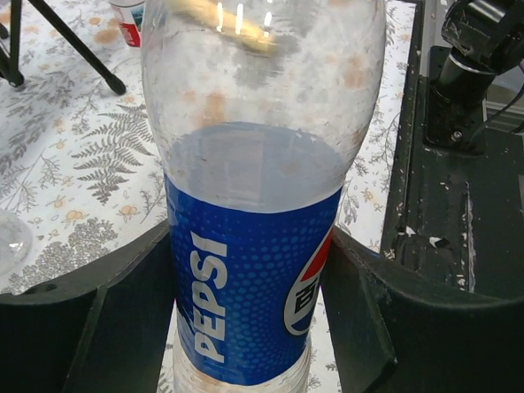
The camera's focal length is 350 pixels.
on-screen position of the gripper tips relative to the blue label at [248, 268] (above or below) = above
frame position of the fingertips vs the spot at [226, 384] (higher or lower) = higher
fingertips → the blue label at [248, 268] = 2.2 inches
